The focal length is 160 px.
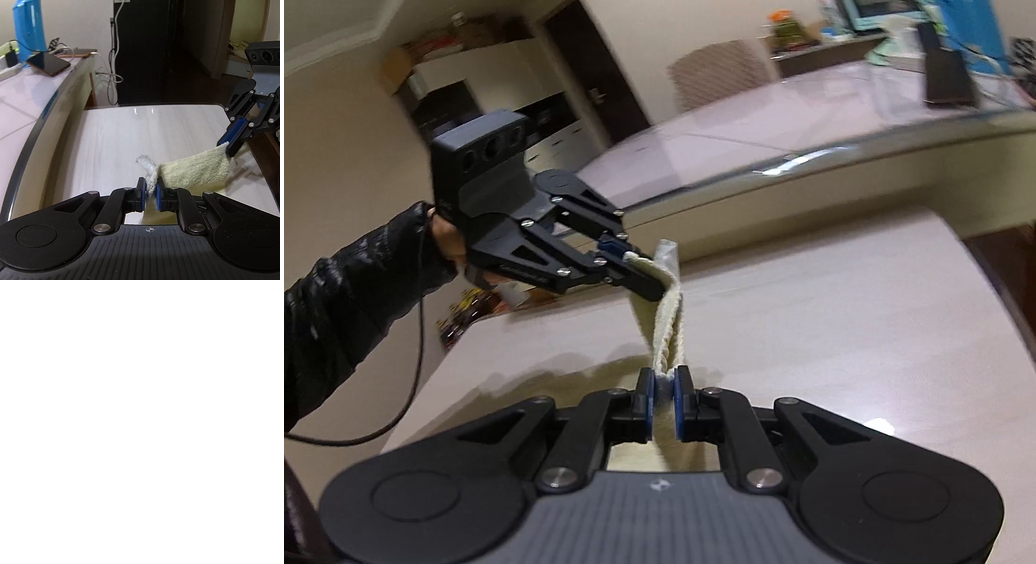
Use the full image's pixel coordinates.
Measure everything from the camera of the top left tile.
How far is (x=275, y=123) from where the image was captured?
0.17m

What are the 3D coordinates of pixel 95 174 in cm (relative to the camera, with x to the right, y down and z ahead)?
(-7.4, 5.7, 26.1)

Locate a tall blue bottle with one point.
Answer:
(29, 28)

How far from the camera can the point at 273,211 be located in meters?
0.19

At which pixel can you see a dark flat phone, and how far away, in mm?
(49, 64), 375 mm

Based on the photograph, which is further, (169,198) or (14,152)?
(14,152)

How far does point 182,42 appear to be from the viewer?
2507mm

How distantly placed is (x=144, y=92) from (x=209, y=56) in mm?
1642

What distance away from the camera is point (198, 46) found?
204.1 cm

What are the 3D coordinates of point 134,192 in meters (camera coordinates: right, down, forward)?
(-0.004, 0.037, 0.110)

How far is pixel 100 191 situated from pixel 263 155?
1489mm

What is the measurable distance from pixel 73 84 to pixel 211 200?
38.5 centimetres

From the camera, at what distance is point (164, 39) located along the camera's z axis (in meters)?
0.62

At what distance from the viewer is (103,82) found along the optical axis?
0.80 meters

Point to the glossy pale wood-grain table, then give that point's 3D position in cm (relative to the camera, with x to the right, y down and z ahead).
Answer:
(117, 140), at (-4.5, 0.1, 31.5)

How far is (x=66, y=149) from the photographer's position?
0.30 m

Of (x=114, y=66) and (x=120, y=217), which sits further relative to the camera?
(x=114, y=66)

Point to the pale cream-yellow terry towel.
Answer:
[194,170]

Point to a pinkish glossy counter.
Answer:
[9, 103]

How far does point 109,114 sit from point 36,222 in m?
0.33

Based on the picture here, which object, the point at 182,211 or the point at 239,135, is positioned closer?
the point at 182,211

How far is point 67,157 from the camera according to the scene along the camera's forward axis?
28.6cm
